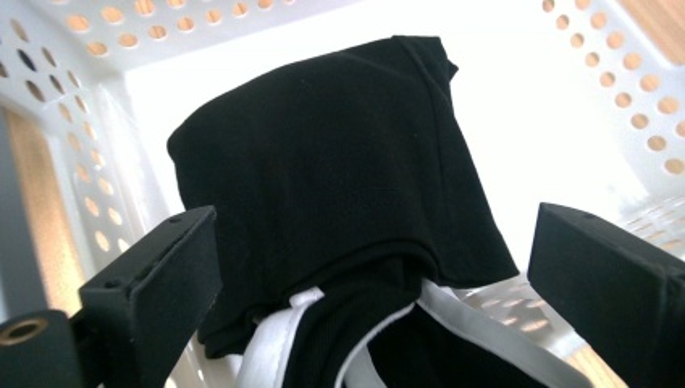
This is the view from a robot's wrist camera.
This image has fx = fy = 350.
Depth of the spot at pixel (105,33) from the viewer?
6.8 in.
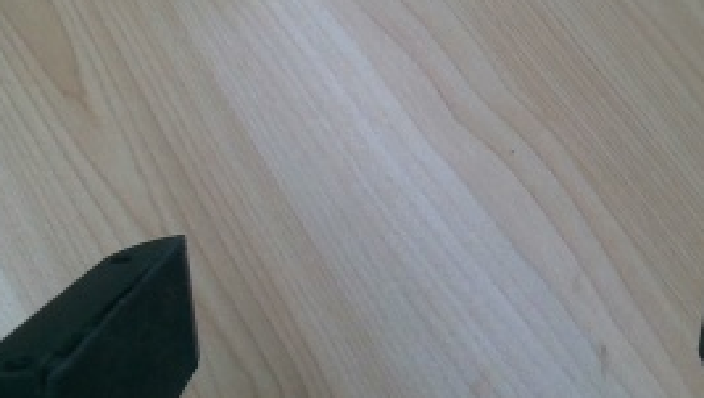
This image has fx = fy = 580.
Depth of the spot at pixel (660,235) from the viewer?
8.3 in.
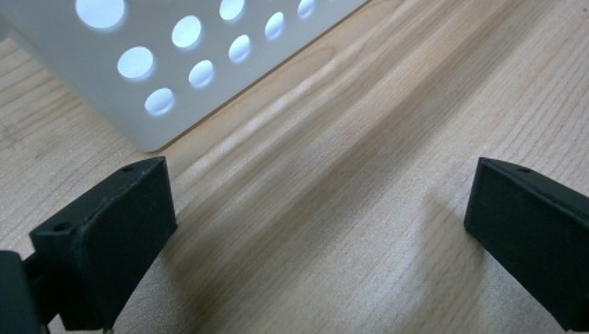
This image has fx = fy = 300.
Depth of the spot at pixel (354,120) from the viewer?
4.7 in.
